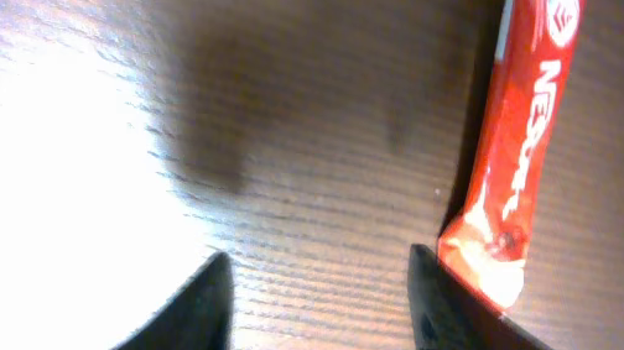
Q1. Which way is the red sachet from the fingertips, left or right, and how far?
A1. Roughly 2.2 in to the right for the red sachet.

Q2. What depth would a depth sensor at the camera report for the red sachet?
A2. I'd estimate 5.1 in.

